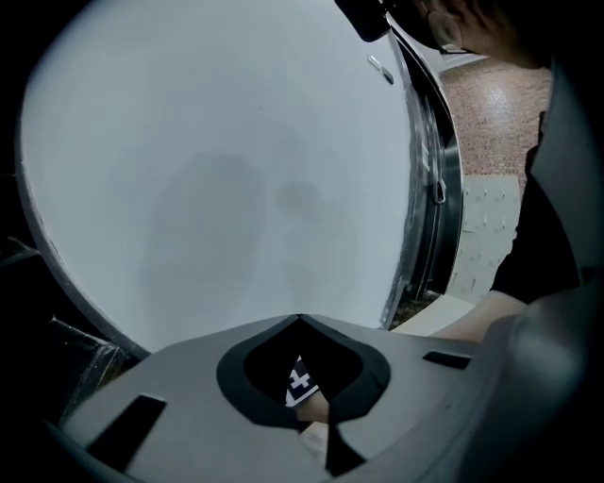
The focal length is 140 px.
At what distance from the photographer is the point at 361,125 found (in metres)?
0.350

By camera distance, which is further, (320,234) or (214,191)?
(320,234)

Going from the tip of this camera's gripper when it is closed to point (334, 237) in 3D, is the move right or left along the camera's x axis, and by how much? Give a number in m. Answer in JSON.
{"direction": "right", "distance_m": 0.070}

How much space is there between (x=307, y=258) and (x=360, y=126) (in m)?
0.414

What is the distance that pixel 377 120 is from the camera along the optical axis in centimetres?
37.7

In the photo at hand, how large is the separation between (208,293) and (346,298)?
0.368 meters

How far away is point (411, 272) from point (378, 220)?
1092 millimetres

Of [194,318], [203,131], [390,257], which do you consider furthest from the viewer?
[390,257]

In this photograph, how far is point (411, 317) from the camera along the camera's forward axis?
759mm

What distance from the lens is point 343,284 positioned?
1.278 ft

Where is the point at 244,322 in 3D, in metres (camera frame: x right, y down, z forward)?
(-0.132, 0.192, 0.279)

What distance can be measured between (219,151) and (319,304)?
421mm

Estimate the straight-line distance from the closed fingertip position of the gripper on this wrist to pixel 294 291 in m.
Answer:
0.231

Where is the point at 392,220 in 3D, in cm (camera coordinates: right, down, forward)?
(31.1, -5.9, 45.2)

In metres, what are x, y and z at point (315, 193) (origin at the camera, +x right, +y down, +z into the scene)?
(0.027, -0.098, 0.315)

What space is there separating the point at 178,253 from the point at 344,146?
0.450 m

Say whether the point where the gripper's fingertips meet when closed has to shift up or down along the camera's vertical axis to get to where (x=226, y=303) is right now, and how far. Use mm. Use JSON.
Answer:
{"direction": "down", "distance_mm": 84}

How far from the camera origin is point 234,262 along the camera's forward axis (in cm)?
25.9

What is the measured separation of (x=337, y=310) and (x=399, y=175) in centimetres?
52.5

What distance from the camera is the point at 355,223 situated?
0.378 meters

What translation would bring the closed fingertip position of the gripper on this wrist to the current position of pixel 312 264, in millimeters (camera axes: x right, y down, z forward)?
(14, 13, 227)

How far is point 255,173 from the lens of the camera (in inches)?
10.00

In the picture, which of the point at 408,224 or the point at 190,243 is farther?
the point at 408,224

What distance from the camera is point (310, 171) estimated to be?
11.88 inches

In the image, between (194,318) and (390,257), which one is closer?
(194,318)

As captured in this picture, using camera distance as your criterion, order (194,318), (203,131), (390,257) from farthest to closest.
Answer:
(390,257), (194,318), (203,131)

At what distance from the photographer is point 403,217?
48.4cm
